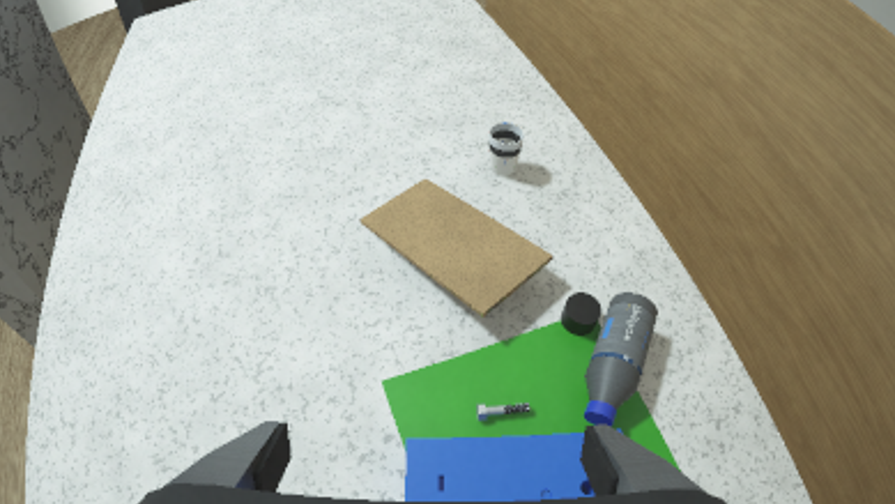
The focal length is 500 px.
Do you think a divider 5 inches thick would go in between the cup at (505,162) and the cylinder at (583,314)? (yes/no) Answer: yes
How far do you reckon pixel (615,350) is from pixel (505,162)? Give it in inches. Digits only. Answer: 12
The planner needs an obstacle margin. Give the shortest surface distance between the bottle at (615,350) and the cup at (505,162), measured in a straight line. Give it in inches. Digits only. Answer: 9
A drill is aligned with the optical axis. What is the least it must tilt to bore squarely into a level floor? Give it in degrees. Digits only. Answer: 38
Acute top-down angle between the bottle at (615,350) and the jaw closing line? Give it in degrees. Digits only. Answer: 64
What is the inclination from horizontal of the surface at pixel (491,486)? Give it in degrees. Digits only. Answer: 0
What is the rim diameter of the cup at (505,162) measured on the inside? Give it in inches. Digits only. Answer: 2
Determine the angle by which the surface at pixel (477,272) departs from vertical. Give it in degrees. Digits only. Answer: 80
